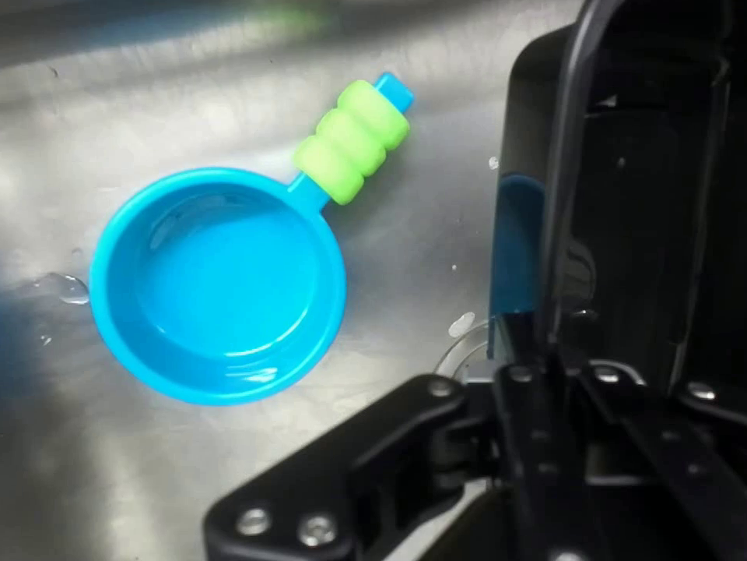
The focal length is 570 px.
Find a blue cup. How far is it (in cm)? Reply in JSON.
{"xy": [219, 273], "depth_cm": 30.6}
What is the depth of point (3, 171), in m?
0.276
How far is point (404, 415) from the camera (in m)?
0.111
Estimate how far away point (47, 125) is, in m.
0.278
